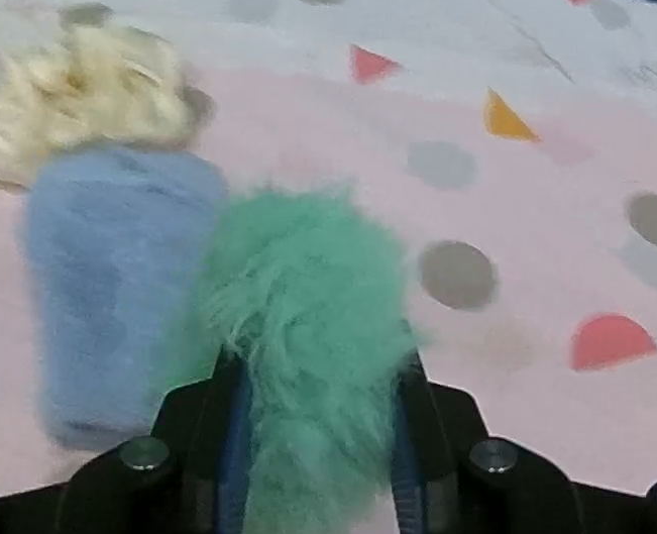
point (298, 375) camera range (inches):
4.3
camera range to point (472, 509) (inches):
3.0
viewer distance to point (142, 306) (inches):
7.2
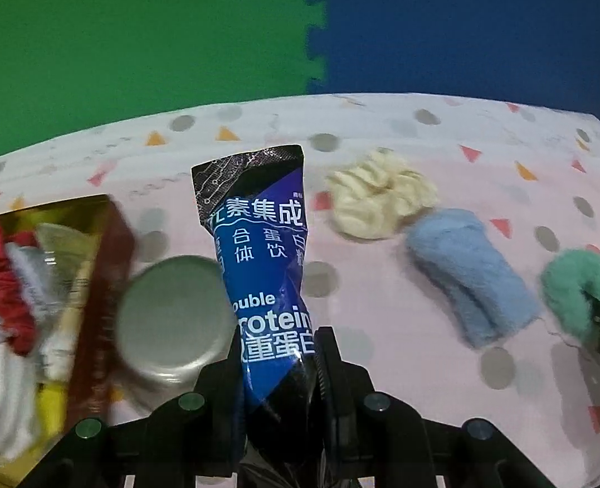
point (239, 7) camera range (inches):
12.6
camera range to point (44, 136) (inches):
15.2
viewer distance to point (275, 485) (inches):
3.2
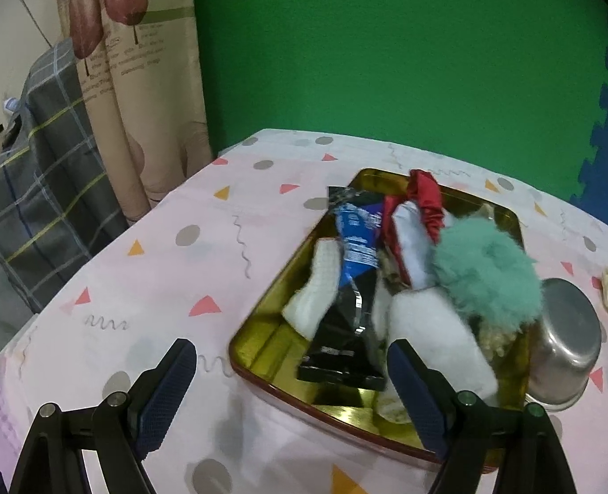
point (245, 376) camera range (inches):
5.4
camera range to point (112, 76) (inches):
11.2
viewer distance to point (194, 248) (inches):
11.0
